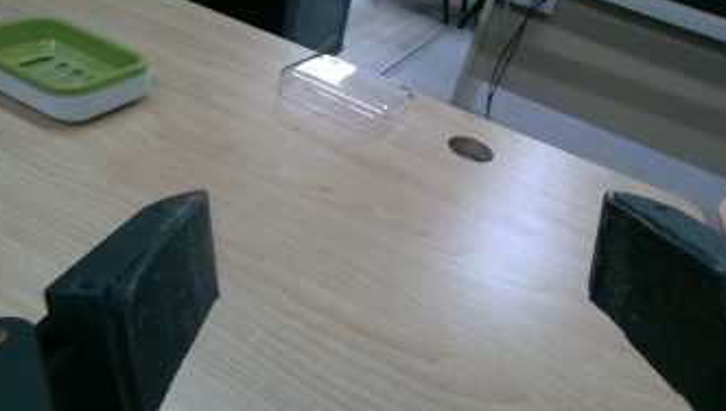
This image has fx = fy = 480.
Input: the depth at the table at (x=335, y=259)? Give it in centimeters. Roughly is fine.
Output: 33 centimeters
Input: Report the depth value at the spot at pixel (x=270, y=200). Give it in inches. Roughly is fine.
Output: 14 inches
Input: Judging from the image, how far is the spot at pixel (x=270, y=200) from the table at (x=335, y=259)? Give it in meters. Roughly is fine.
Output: 0.08 meters
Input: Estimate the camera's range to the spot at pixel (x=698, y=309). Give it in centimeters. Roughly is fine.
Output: 7 centimeters
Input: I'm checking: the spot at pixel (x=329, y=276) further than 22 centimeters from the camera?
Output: yep
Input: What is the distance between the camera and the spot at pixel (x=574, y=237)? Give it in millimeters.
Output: 406 millimeters
